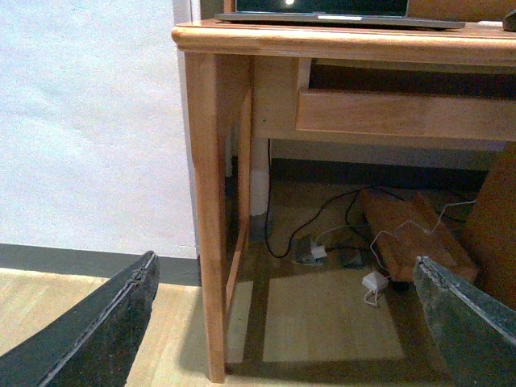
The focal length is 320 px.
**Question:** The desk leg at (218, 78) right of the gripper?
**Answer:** no

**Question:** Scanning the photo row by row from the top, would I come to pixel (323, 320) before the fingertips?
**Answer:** no

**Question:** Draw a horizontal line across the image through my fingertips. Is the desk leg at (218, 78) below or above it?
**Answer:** above

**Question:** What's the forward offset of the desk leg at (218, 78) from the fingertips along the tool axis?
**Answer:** 0.344 m

